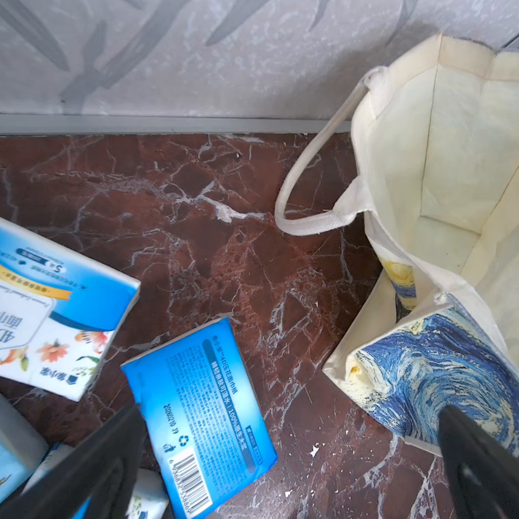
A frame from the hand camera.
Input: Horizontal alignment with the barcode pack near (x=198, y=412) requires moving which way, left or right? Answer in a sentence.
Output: To reach the barcode pack near (x=198, y=412), the hand has to go left.
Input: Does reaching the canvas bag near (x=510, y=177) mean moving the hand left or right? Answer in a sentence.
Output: Relative to the gripper, the canvas bag near (x=510, y=177) is on the right.
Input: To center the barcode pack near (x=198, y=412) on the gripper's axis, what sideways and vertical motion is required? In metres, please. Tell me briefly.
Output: Shift 0.078 m to the left and 0.128 m down.
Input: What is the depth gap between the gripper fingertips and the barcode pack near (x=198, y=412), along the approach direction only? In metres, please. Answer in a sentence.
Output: The forward distance from the fingertips along the gripper's axis to the barcode pack near (x=198, y=412) is 0.098 m.
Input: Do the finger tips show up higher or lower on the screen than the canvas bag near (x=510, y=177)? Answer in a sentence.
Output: The finger tips are lower in the picture.
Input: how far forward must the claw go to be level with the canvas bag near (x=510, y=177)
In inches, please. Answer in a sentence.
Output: The approach-axis offset between the TCP and the canvas bag near (x=510, y=177) is 13.1 in.
